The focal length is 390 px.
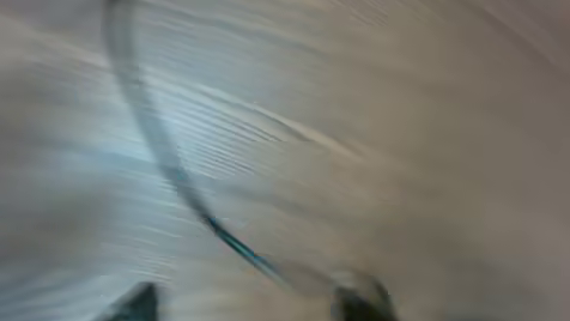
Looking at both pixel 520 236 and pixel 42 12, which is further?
pixel 520 236

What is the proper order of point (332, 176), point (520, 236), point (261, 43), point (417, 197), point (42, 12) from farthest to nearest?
1. point (520, 236)
2. point (417, 197)
3. point (332, 176)
4. point (261, 43)
5. point (42, 12)

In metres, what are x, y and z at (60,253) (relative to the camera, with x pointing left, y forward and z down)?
(0.164, 0.269, 0.068)

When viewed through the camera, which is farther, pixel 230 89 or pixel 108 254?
pixel 230 89

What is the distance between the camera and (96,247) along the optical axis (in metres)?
0.28

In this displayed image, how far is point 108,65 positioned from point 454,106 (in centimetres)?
38.0

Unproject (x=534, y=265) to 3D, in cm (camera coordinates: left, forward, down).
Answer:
(-34.3, 55.9, 14.5)

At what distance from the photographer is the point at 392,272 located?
1.409 feet

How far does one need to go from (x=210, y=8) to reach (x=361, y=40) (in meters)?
0.16

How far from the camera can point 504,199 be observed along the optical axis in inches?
20.59

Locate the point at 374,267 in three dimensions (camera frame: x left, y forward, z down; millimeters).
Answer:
(-93, 416, 113)

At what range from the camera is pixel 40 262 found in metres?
0.26

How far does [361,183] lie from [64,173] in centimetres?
27.3

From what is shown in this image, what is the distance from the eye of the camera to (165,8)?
0.30m

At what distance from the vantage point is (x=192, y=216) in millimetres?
317

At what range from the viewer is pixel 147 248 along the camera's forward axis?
300mm

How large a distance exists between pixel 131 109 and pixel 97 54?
4.6 centimetres

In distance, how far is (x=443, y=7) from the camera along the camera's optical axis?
459mm

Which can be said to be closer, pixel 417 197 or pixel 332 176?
pixel 332 176

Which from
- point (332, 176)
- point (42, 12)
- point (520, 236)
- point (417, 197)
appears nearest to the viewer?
point (42, 12)

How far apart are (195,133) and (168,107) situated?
3.1 centimetres

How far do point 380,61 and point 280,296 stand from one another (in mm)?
256

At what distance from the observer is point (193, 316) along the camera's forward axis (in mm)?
319
